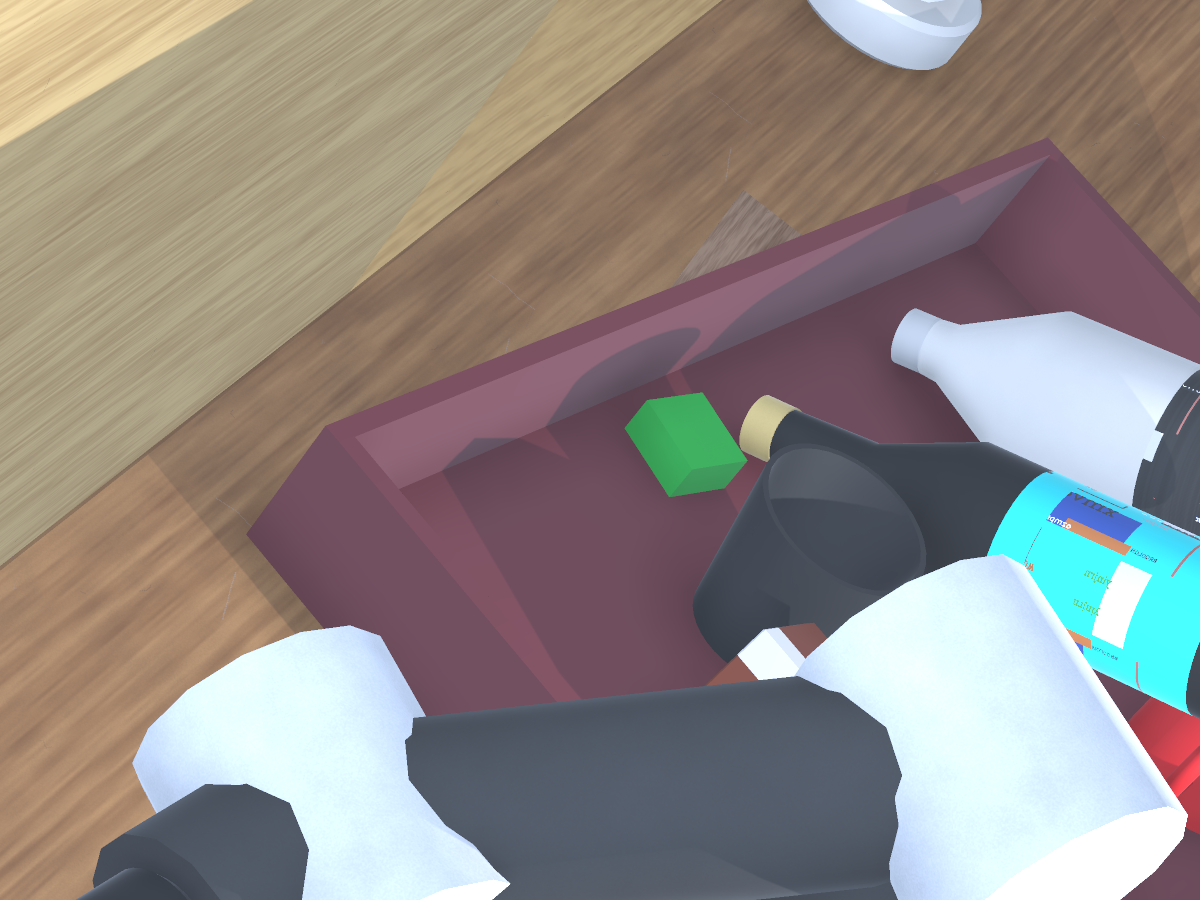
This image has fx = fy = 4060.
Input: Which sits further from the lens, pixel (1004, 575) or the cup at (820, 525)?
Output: That's the cup at (820, 525).
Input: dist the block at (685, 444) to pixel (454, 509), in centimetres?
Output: That's roughly 14cm.
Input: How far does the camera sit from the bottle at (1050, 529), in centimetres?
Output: 186cm, roughly.
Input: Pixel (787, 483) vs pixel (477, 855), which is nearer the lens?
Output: Going with pixel (477, 855).
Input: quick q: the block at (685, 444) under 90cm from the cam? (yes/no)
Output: no
